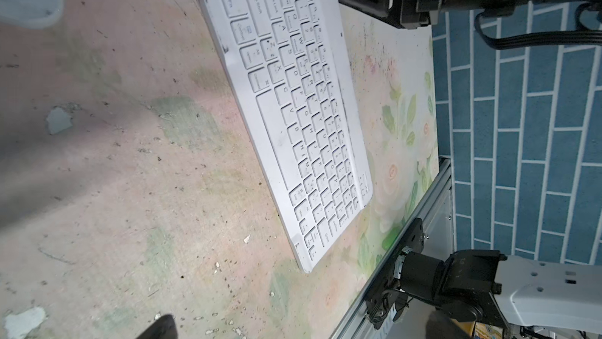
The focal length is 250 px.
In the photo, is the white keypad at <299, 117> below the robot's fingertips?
no
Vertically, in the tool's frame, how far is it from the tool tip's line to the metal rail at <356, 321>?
down by 24.5 centimetres
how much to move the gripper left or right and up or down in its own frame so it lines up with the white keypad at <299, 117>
left by 0.2 centimetres / up by 2.2 centimetres
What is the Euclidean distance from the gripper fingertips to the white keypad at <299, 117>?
17.1 centimetres
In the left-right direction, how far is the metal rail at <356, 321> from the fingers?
right by 7.5 centimetres
